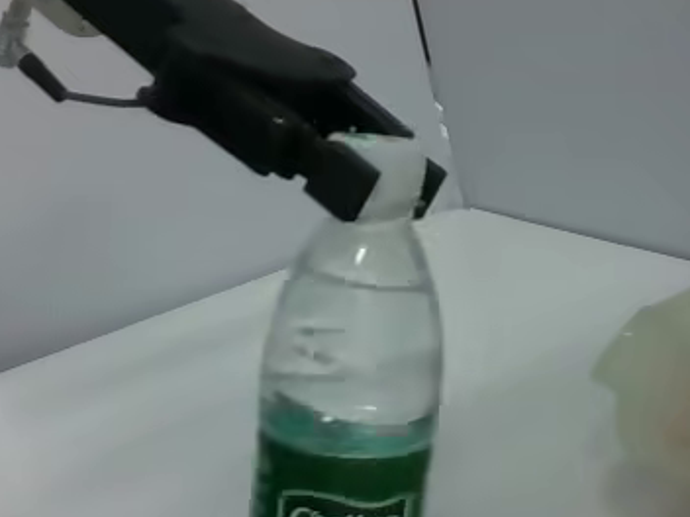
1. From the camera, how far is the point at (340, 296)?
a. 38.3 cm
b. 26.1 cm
a.
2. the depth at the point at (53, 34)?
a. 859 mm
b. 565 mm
a.
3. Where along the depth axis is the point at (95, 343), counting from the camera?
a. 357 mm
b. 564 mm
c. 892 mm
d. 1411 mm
c.
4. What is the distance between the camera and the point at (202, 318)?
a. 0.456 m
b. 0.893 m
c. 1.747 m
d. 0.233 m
b.
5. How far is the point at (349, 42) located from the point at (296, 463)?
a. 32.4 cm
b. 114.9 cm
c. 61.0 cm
c.
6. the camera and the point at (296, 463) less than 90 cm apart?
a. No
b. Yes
b.
